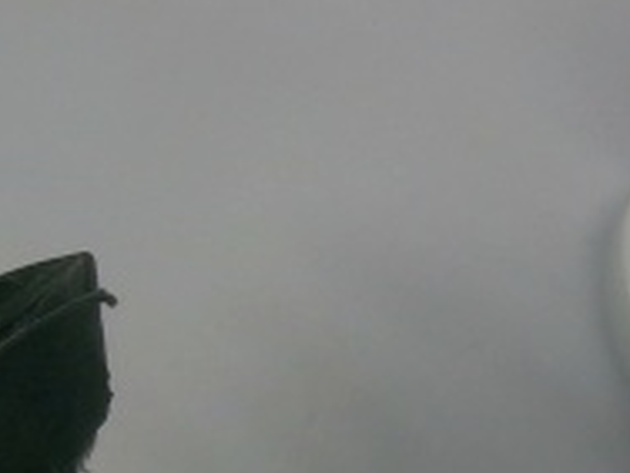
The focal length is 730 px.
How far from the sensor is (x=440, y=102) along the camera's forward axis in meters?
0.268

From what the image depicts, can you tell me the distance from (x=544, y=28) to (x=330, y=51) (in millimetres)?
87

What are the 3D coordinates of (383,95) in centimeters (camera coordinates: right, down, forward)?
(2.7, -5.3, 27.5)

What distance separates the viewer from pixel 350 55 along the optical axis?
294 mm

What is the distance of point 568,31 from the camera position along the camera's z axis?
0.922ft

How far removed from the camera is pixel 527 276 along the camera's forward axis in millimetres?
212

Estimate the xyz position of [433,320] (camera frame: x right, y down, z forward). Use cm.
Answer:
(3.5, 2.4, 20.8)

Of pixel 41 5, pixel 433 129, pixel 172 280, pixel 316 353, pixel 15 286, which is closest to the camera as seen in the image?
pixel 15 286

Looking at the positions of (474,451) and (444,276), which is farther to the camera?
(444,276)

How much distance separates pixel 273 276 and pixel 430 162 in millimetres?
68

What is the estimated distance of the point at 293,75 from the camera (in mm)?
291

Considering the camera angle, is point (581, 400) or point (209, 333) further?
point (209, 333)

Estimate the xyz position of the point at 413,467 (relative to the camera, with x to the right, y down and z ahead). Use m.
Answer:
(0.025, 0.058, 0.182)

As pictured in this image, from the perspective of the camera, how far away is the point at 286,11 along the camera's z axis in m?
0.320

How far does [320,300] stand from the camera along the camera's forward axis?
22.0cm

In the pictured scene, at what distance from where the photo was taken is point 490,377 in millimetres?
194

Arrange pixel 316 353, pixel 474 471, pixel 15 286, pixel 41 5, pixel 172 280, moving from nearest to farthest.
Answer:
1. pixel 15 286
2. pixel 474 471
3. pixel 316 353
4. pixel 172 280
5. pixel 41 5

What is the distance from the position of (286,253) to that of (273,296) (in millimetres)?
17

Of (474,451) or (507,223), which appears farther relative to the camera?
(507,223)

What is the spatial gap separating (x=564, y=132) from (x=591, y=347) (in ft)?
0.282

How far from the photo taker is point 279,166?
260 mm

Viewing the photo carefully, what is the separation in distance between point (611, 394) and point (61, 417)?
0.149 metres

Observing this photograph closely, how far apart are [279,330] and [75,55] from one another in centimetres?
17.6
